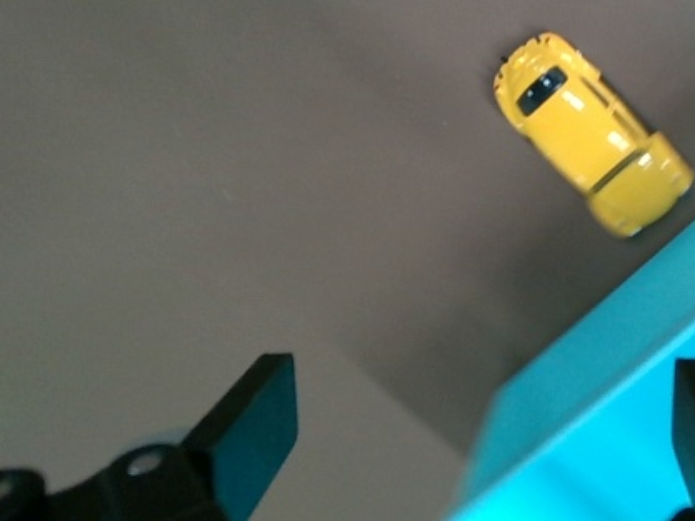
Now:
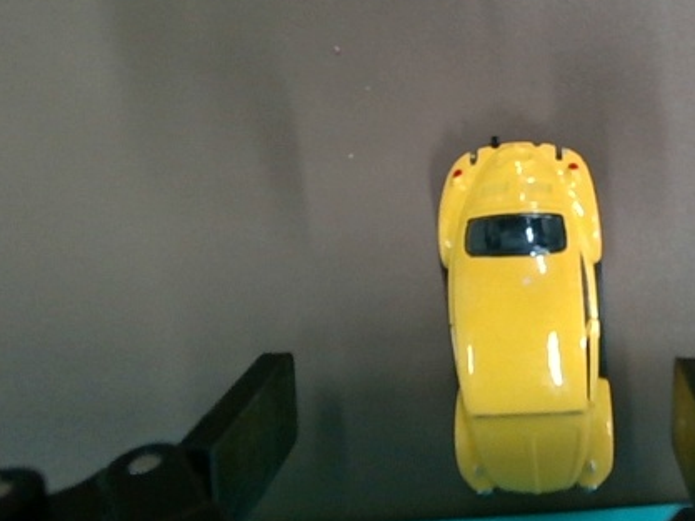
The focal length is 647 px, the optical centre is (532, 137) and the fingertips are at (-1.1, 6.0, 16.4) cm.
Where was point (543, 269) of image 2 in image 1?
[566, 94]
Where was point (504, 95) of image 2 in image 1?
[492, 33]
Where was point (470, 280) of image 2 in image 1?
[538, 127]
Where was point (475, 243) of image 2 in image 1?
[527, 108]
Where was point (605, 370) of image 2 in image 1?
[654, 126]
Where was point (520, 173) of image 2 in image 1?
[525, 62]
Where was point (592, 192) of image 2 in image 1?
[566, 43]
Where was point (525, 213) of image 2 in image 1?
[540, 76]
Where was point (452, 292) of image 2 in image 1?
[537, 144]
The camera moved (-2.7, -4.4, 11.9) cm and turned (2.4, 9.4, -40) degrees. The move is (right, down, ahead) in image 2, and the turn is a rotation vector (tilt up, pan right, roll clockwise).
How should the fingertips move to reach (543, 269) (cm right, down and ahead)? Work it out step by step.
Same point in image 1: (566, 94)
Lens distortion: small
Corrected for the turn = (566, 94) rotated by (-2.4, -9.4, 40) degrees = (479, 115)
Parallax in y = 115 − 269 = -154 px
Pixels from centre = 115 − 137 = -22 px
Depth = (focal length × move down − pixels from centre × move ahead) ÷ parallax = (647 × (-4.4) − (-22) × 11.9) ÷ (-154) = (-2846.8 − (-261.8)) ÷ (-154) = -2585 ÷ (-154) = 16.8 cm
Right of the camera = (x − centre x) × depth ÷ focal length = (543 − 532) × 16.8 ÷ 647 = 0.3 cm
Down from the camera = (y − centre y) × depth ÷ focal length = (269 − 137) × 16.8 ÷ 647 = 3.4 cm
Offset = (right, down, depth) − fingertips = (0.3, 3.4, 16.8) − (-1.1, 6.0, 16.4) = (1.4, -2.6, 0.4) cm
Would closing now pinch that exact spot? no
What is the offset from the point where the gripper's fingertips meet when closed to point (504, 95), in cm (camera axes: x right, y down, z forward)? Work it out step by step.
Same point in image 1: (492, 33)
Lens distortion: small
Corrected for the turn = (492, 33) rotated by (-2.4, -9.4, 40) degrees = (461, 20)
Parallax in y = 20 − 95 = -75 px
Pixels from centre = 20 − 137 = -117 px
Depth = (focal length × move down − pixels from centre × move ahead) ÷ parallax = (647 × (-4.4) − (-117) × 11.9) ÷ (-75) = (-2846.8 − (-1392.3)) ÷ (-75) = -1454.5 ÷ (-75) = 19.4 cm
Right of the camera = (x − centre x) × depth ÷ focal length = (504 − 532) × 19.4 ÷ 647 = -0.8 cm
Down from the camera = (y − centre y) × depth ÷ focal length = (95 − 137) × 19.4 ÷ 647 = -1.3 cm
Offset = (right, down, depth) − fingertips = (-0.8, -1.3, 19.4) − (-1.1, 6.0, 16.4) = (0.3, -7.3, 3.0) cm
Would closing now pinch that exact spot? no
